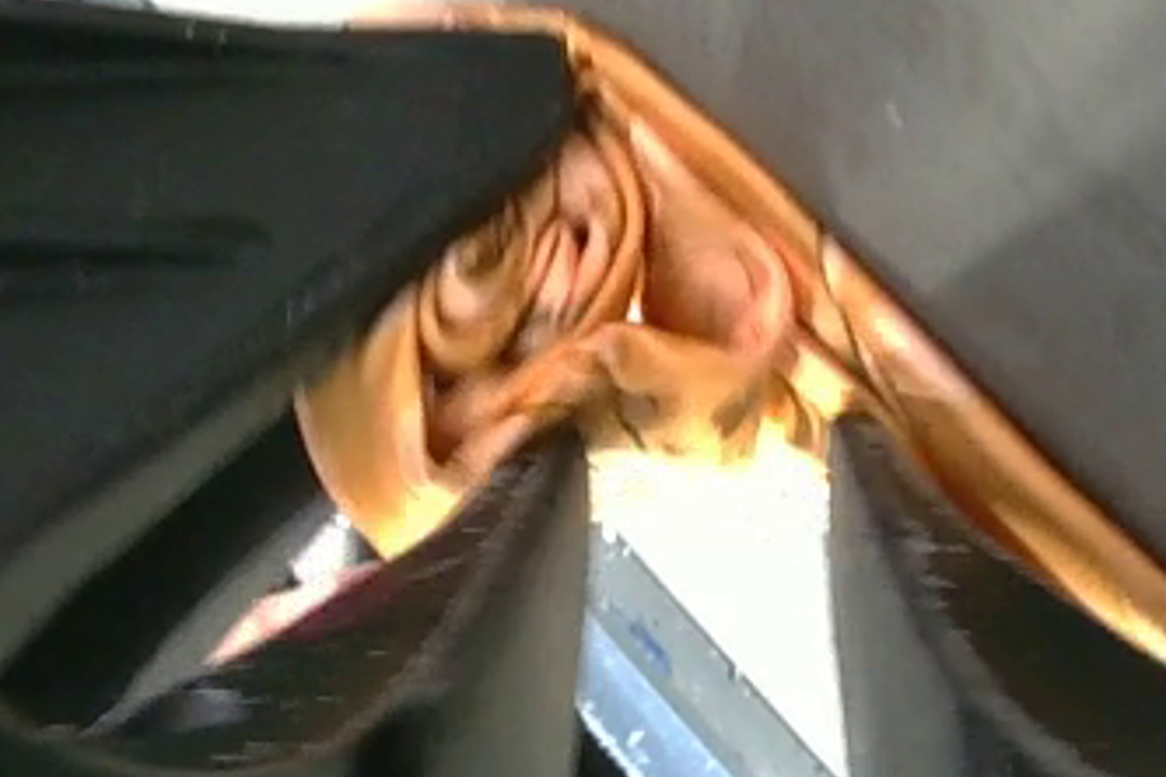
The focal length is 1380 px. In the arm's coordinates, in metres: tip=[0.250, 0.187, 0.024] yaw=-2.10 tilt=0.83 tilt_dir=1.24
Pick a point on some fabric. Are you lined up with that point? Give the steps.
Fabric: pixel (653, 299)
Going straight down, the gripper lands at: (707, 446)
Error right in the picture ≈ -0.010 m
Error up in the picture ≈ 0.015 m
Picture right, in the arm's axes = (cos(yaw), sin(yaw)) = (cos(-2.10), sin(-2.10)) = (-0.505, -0.863)
Picture up, in the arm's axes = (-sin(yaw), cos(yaw)) = (0.863, -0.505)
Move = error right × picture right + error up × picture up = -0.010 × (-0.505, -0.863) + 0.015 × (0.863, -0.505) = (0.018, 0.001) m
Goal = tip + move = (0.250, 0.187) + (0.018, 0.001) = (0.268, 0.188) m
Distance to move = √(0.018² + 0.001²) = 0.018 m
Lined up (within 0.02 m)? 0.018 < 0.02, so yes
